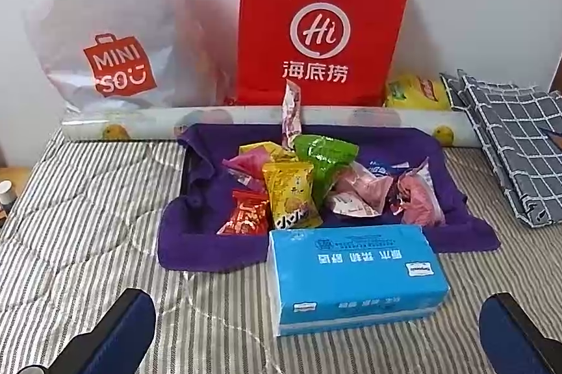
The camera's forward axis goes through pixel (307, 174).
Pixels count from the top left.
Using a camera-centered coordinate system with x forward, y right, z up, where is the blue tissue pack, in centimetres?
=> (33.6, 2.5, -8.2)
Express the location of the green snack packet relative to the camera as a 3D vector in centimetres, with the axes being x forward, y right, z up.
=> (44.3, 0.5, 3.4)
